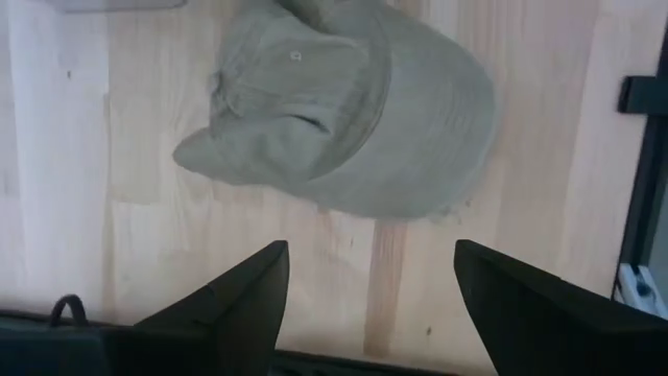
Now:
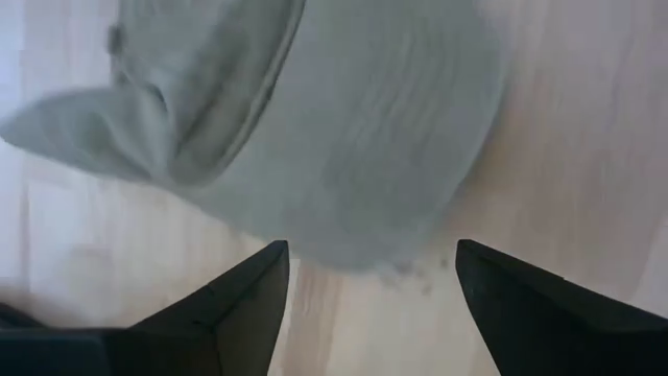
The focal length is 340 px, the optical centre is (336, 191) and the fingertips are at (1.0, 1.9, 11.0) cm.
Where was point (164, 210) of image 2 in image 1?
[260, 206]
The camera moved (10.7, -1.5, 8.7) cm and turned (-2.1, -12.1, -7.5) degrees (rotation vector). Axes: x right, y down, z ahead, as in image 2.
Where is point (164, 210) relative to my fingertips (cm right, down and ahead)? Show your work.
Same point in image 1: (260, 206)
Lens distortion: small
With the camera's turn undone = (260, 206) rotated by (2.1, 12.1, 7.5) degrees = (332, 188)
Shift in x = 332 − 164 = 168 px
Pixels from centre = 332 − 336 = -4 px
Depth = (focal length × move right − pixels from centre × move ahead) / shift = (340 × 10.7 − (-4) × 8.7) / 168 = (3638 − (-34.8)) / 168 = 3672.8 / 168 = 21.9 cm
Right of the camera ≈ -11.3 cm
Down from the camera ≈ 1.2 cm
Offset = (right, down, depth) − fingertips = (-11.3, 1.2, 21.9) − (1.0, 1.9, 11.0) = (-12.3, -0.7, 10.9) cm
Is that point where the fingertips would close? no
